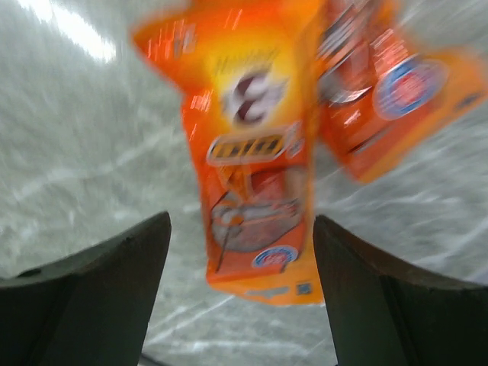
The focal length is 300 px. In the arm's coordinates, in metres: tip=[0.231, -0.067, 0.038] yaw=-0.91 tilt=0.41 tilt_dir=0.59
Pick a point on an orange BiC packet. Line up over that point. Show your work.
Orange BiC packet: pixel (238, 57)
Where the gripper would land: (238, 218)
Offset right in the image ~ 0.001 m
Offset up in the image ~ 0.075 m
Image right, in the arm's axes = (cos(yaw), sin(yaw)) = (cos(-0.91), sin(-0.91)) = (0.614, -0.790)
Image up, in the arm's axes = (-sin(yaw), cos(yaw)) = (0.790, 0.614)
Move = offset right * image right + offset up * image up = 0.001 * (0.614, -0.790) + 0.075 * (0.790, 0.614) = (0.060, 0.045) m
Target = tip + move = (0.231, -0.067) + (0.060, 0.045) = (0.291, -0.022) m
Length of the move = sqrt(0.060**2 + 0.045**2) = 0.075 m
Lined up before moving (within 0.02 m)? 0.075 >= 0.02, so no
